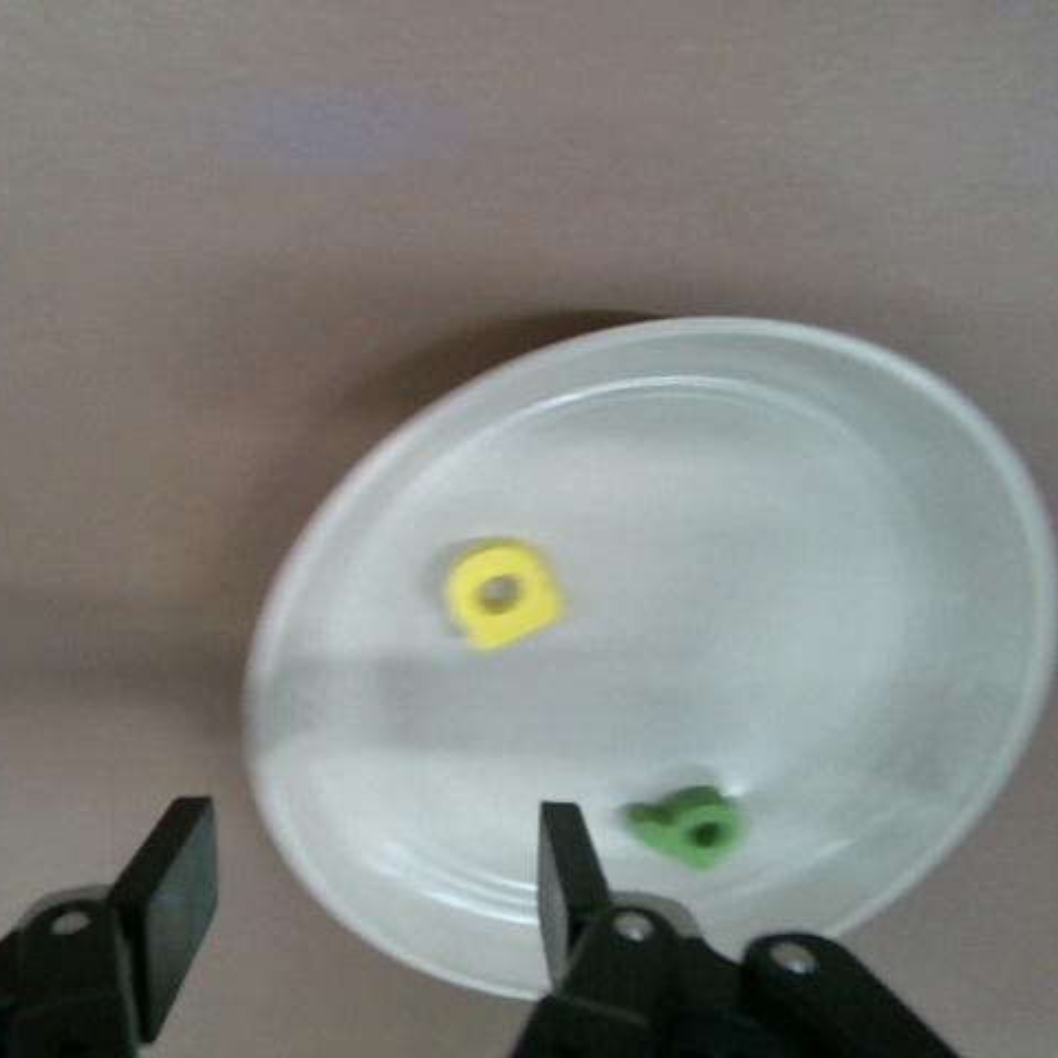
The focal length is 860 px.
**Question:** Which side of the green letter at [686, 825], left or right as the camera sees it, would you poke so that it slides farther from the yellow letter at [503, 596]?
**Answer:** left

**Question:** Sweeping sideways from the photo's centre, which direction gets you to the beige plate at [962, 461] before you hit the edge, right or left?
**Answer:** right

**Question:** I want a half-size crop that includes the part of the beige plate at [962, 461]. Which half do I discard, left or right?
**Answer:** left

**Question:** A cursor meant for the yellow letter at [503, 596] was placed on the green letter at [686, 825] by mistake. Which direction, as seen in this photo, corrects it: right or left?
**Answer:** left

